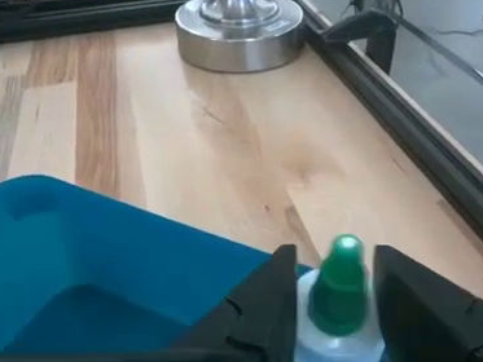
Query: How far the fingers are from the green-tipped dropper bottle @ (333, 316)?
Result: around 22 millimetres
